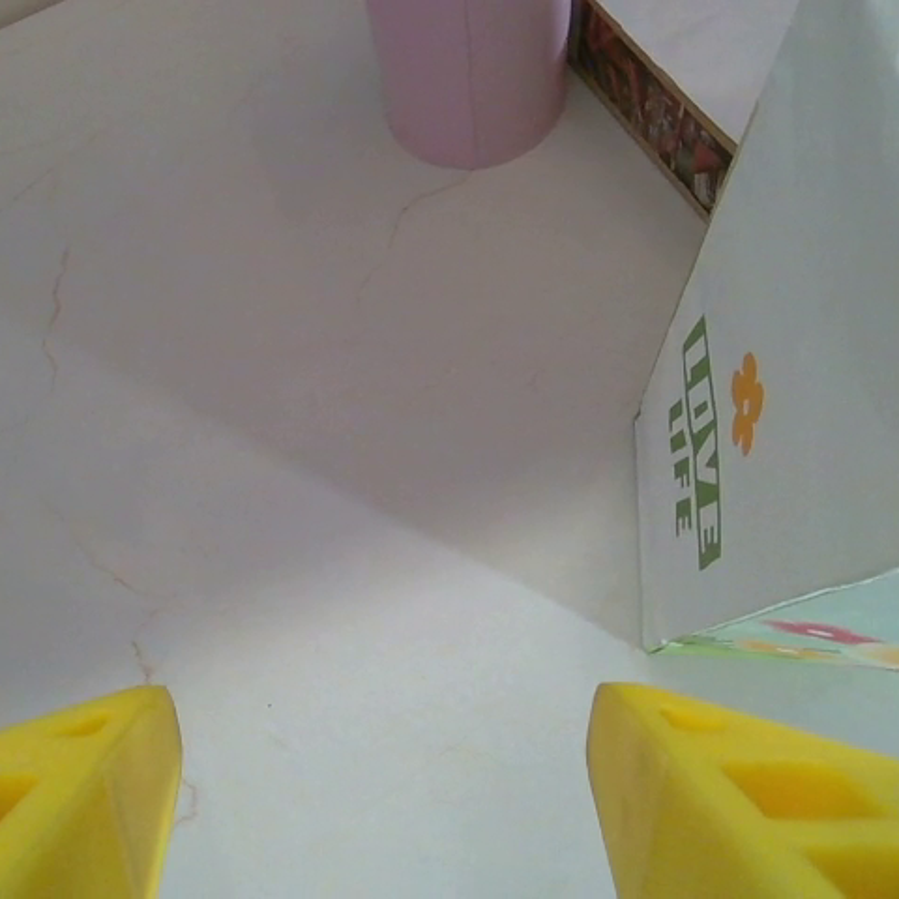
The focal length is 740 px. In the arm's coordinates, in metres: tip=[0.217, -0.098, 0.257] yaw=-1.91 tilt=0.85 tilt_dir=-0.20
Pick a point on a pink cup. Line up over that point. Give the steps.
Pink cup: pixel (471, 66)
Spot straight below the gripper: (472, 740)
Offset right in the picture ≈ 0.020 m
Offset up in the picture ≈ 0.302 m
Picture right, in the arm's axes = (cos(yaw), sin(yaw)) = (cos(-1.91), sin(-1.91)) = (-0.333, -0.943)
Picture up, in the arm's axes = (-sin(yaw), cos(yaw)) = (0.943, -0.333)
Move = offset right * picture right + offset up * picture up = 0.020 * (-0.333, -0.943) + 0.302 * (0.943, -0.333) = (0.278, -0.119) m
Target = tip + move = (0.217, -0.098) + (0.278, -0.119) = (0.495, -0.217) m
Distance to move = sqrt(0.278^2 + (-0.119)^2) = 0.302 m
Lined up already (within 0.02 m)? 0.302 >= 0.02, so no
